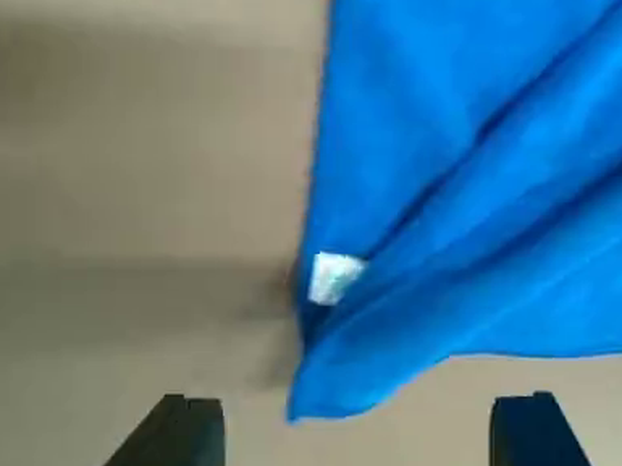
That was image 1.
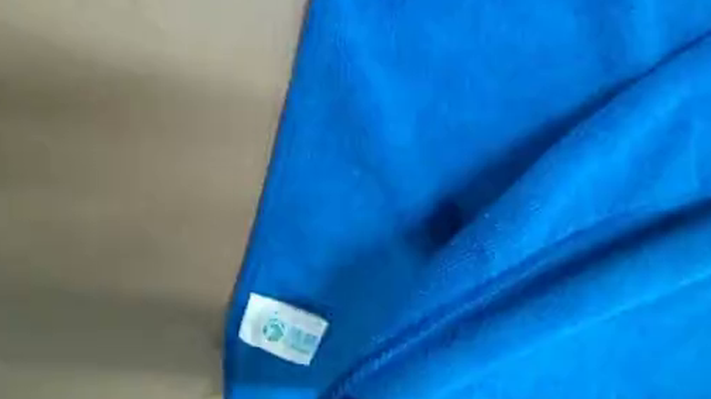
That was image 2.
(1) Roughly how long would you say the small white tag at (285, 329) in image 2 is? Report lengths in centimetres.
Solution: 3.6 centimeters
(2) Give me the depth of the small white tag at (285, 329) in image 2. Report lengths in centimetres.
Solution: 23.0 centimeters
